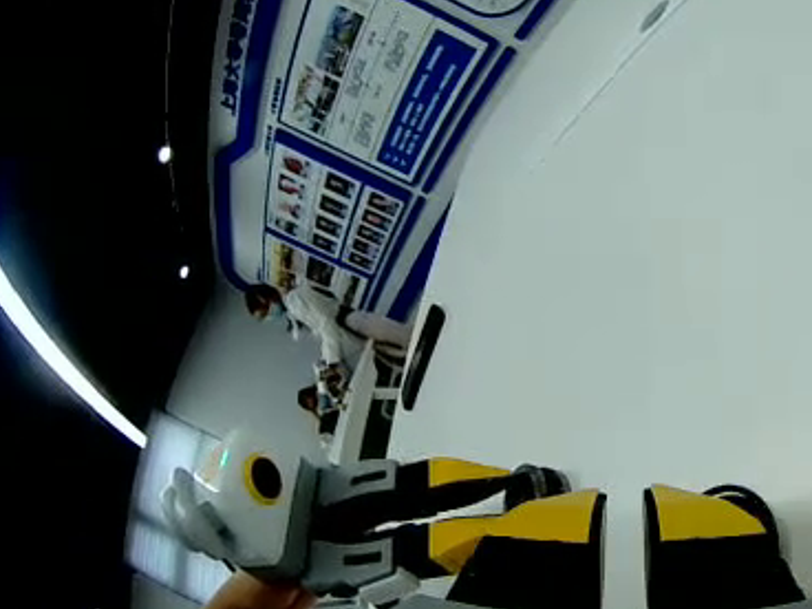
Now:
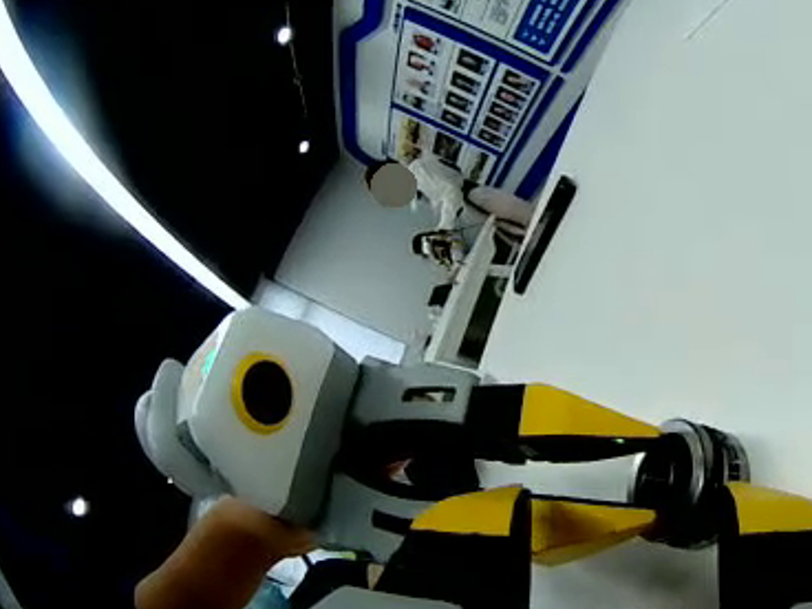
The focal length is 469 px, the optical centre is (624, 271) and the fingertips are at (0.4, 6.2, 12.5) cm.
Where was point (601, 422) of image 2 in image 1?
[482, 473]
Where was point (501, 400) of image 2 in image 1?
[416, 472]
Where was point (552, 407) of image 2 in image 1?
[447, 469]
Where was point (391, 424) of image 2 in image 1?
[345, 503]
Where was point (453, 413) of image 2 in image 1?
[387, 485]
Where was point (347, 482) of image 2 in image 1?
[321, 544]
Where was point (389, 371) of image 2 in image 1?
[336, 470]
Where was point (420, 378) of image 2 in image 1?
[358, 470]
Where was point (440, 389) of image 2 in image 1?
[375, 473]
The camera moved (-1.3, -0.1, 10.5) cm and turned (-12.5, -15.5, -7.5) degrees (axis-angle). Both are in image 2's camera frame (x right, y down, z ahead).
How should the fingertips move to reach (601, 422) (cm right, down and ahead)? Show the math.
Match in image 1: (482, 473)
Lens distortion: too large to triangulate
Depth ≈ 14.5 cm
Right of the camera ≈ -0.8 cm
Down from the camera ≈ 4.9 cm
Offset = (right, down, depth) − fingertips = (-0.8, 4.9, 14.5) − (0.4, 6.2, 12.5) = (-1.2, -1.3, 2.0) cm
Between the fingers? no
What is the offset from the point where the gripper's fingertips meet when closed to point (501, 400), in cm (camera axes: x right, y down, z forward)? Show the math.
Match in image 1: (416, 472)
Lens distortion: too large to triangulate
Depth ≈ 15.6 cm
Right of the camera ≈ -4.3 cm
Down from the camera ≈ 4.5 cm
Offset = (right, down, depth) − fingertips = (-4.3, 4.5, 15.6) − (0.4, 6.2, 12.5) = (-4.7, -1.7, 3.1) cm
Between the fingers? no
